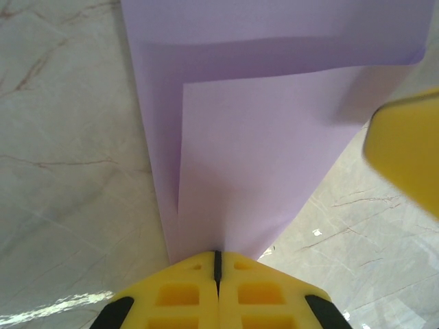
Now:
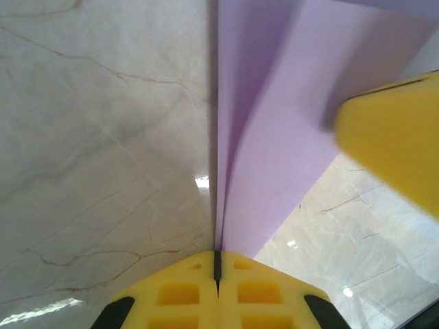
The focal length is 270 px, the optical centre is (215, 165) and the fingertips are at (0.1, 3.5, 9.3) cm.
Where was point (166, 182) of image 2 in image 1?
[113, 247]
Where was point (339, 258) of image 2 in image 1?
[332, 286]
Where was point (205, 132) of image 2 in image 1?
[148, 198]
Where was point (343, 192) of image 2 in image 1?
[327, 227]
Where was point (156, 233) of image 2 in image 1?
[110, 291]
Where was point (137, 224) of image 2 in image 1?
[89, 286]
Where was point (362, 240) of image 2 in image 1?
[359, 267]
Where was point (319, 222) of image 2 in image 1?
[301, 258]
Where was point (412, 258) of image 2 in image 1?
[429, 276]
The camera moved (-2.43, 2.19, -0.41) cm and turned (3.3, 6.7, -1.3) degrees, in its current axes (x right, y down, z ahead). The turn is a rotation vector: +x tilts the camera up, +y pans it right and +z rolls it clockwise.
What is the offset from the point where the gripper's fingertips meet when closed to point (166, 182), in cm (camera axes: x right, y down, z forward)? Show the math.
In image 1: (113, 247)
Lens distortion: small
Without the rotation = (113, 247) rotated by (-3.3, -6.7, 1.3) degrees = (70, 266)
Parallax in x = 70 - 166 = -96 px
Pixels from centre = 70 - 215 = -145 px
Depth = (focal length * move right - pixels from centre * move ahead) / parallax = (270 * (-2.43) - (-145) * (-0.41)) / (-96) = (-656.1 - 59.45) / (-96) = -715.55 / (-96) = 7.5 cm
Right of the camera = (x - centre x) * depth / focal length = (166 - 215) * 7.5 / 270 = -1.4 cm
Down from the camera = (y - centre y) * depth / focal length = (182 - 165) * 7.5 / 270 = 0.5 cm
From the fingertips = (right, down, depth) - fingertips = (-1.4, 0.5, 7.5) - (0.1, 3.5, 9.3) = (-1.5, -3.0, -1.8) cm
Would closing now pinch that exact spot? no
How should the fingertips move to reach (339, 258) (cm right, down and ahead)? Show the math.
In image 1: (332, 286)
Lens distortion: small
Without the rotation = (332, 286) rotated by (-3.3, -6.7, 1.3) degrees = (296, 302)
Parallax in y = 302 - 258 = 44 px
Pixels from centre = 302 - 165 = 137 px
Depth = (focal length * move down - pixels from centre * move ahead) / parallax = (270 * 2.19 - 137 * (-0.41)) / 44 = (591.3 - (-56.17)) / 44 = 647.47 / 44 = 14.7 cm
Right of the camera = (x - centre x) * depth / focal length = (339 - 215) * 14.7 / 270 = 6.8 cm
Down from the camera = (y - centre y) * depth / focal length = (258 - 165) * 14.7 / 270 = 5.1 cm
From the fingertips = (right, down, depth) - fingertips = (6.8, 5.1, 14.7) - (0.1, 3.5, 9.3) = (6.7, 1.6, 5.4) cm
Would closing now pinch that exact spot? no
